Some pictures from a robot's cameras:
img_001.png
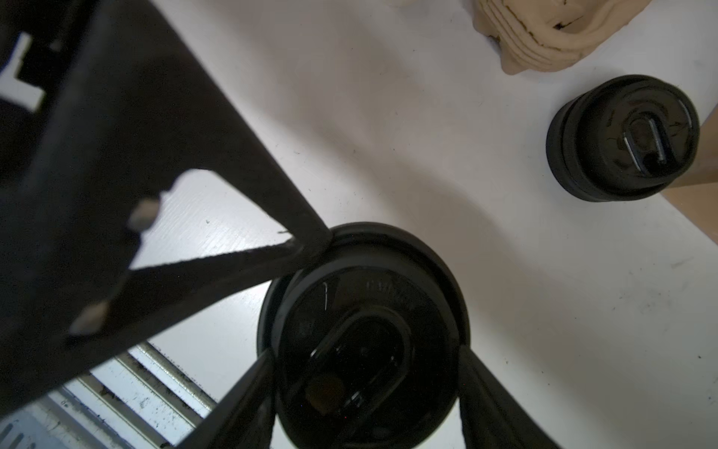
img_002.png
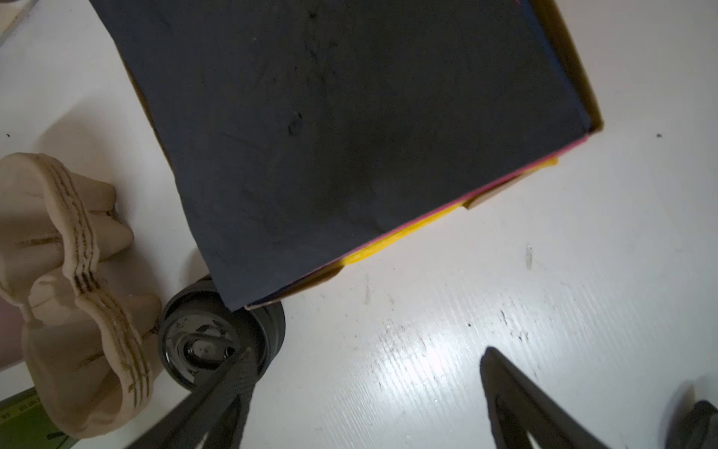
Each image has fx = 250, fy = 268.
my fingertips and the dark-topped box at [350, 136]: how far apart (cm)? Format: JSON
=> {"value_cm": 9.7}
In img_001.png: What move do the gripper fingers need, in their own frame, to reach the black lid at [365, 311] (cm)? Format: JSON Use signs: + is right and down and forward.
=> {"right_cm": 0.1, "down_cm": -2.1, "forward_cm": 0.3}
